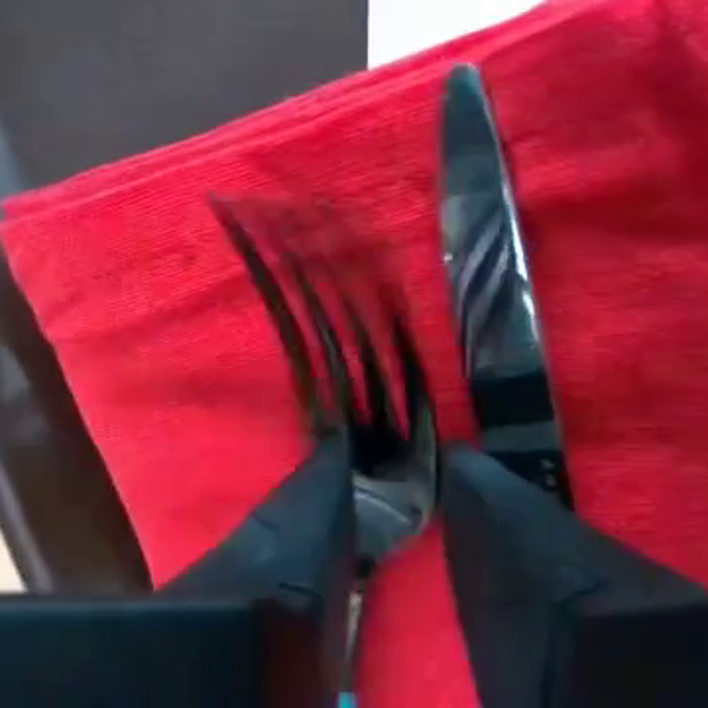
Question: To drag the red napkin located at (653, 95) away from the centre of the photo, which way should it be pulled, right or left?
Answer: right

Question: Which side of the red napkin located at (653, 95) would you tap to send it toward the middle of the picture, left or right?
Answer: right

